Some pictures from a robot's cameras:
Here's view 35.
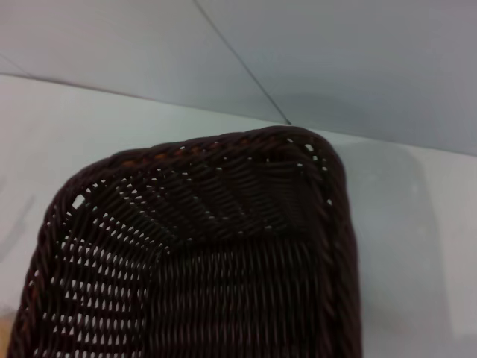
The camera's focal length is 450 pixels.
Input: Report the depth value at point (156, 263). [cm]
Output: 46.0
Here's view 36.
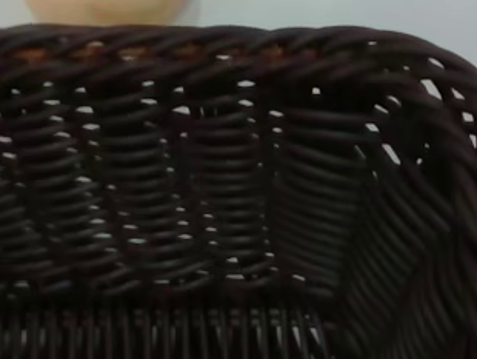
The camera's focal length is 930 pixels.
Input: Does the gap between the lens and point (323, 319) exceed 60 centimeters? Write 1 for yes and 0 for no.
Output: 0
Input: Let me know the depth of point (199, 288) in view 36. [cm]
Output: 36.8
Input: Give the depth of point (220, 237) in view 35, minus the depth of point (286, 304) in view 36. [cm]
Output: 7.3
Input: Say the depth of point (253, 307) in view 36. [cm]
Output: 37.0
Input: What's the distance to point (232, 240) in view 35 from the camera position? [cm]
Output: 43.8
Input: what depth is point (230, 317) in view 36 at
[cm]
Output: 36.9
